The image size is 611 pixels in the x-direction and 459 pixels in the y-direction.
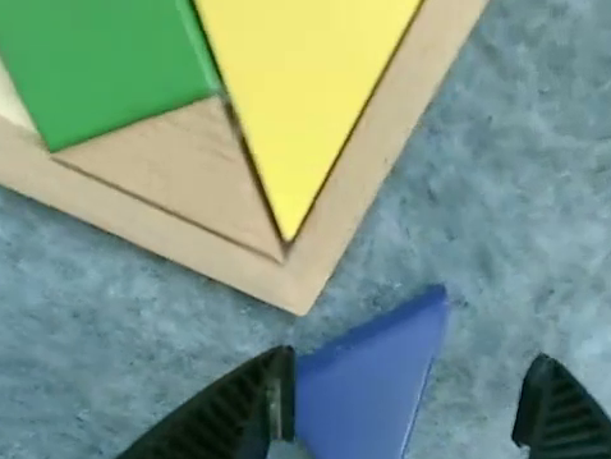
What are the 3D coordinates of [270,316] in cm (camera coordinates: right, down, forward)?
(-0.8, 2.0, 13.1)

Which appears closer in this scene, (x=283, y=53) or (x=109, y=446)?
(x=283, y=53)

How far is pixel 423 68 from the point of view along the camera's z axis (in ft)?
0.34

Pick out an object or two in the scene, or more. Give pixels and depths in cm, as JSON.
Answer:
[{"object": "dark blue triangle", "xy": [364, 396], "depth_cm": 12.7}]

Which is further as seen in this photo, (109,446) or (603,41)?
(109,446)

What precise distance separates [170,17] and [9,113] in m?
0.04

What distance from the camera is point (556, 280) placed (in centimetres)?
12.4

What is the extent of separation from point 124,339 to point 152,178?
0.04m

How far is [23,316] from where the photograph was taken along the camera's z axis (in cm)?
13.5

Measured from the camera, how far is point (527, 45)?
0.11 m

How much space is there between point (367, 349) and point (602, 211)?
57 mm

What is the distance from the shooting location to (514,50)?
10.9 centimetres

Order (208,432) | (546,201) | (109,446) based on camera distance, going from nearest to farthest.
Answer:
(208,432)
(546,201)
(109,446)

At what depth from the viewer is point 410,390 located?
0.414ft

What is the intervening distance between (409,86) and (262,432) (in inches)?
2.69

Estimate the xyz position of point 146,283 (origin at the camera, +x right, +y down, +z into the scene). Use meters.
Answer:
(-0.035, 0.012, 0.130)

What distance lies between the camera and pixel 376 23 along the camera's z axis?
0.327ft

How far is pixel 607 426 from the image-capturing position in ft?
0.30
